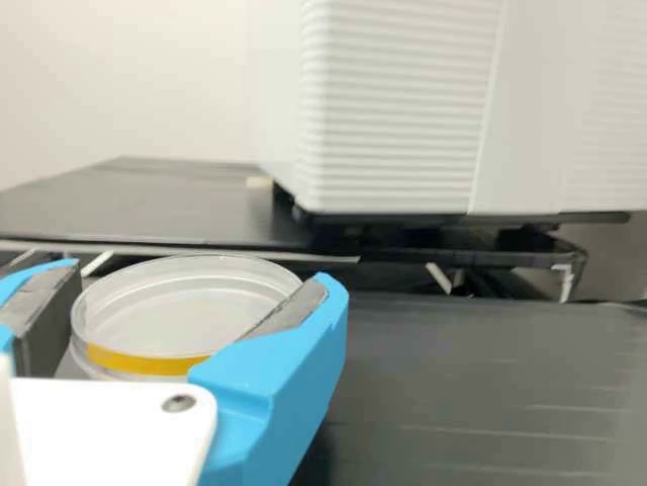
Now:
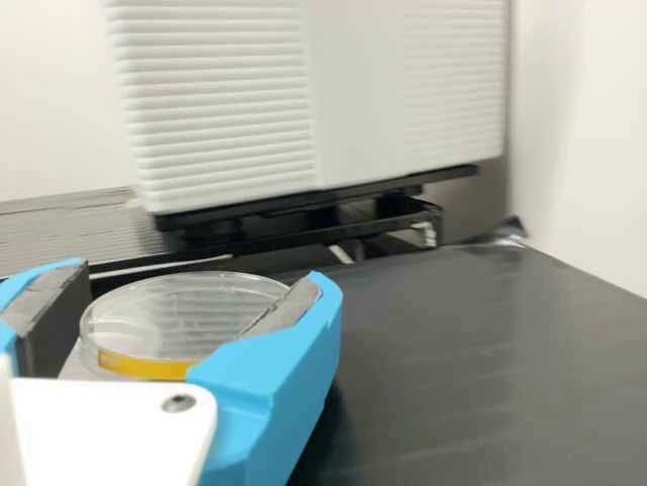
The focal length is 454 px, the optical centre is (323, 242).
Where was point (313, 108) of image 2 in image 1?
[485, 131]
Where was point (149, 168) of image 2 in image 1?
[315, 167]
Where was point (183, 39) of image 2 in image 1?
[378, 47]
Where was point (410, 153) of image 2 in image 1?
[571, 191]
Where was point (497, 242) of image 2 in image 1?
out of view
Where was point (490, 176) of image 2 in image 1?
[640, 227]
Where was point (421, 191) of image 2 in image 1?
[556, 230]
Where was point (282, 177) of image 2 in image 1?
[436, 196]
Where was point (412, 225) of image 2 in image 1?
[553, 265]
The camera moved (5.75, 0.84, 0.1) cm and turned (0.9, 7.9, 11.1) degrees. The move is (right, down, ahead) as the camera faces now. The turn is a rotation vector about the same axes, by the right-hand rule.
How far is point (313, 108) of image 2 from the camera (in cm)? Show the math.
Match in image 1: (485, 131)
Lens distortion: small
Corrected for the turn = (485, 131) rotated by (-0.9, -7.9, -11.1) degrees = (395, 120)
Parallax in x = 395 - 313 = 82 px
Pixels from centre = 395 - 323 = 72 px
Depth = (focal length * move right - pixels from centre * move ahead) / parallax = (454 * 5.75 - 72 * 0.1) / 82 = (2610.5 - 7.2) / 82 = 2603.3 / 82 = 31.7 cm
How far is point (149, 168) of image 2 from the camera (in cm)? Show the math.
Match in image 1: (315, 167)
Lens distortion: small
Corrected for the turn = (315, 167) rotated by (-0.9, -7.9, -11.1) degrees = (238, 182)
Parallax in x = 238 - 149 = 89 px
Pixels from centre = 238 - 323 = -85 px
Depth = (focal length * move right - pixels from centre * move ahead) / parallax = (454 * 5.75 - (-85) * 0.1) / 89 = (2610.5 - (-8.5)) / 89 = 2619 / 89 = 29.4 cm
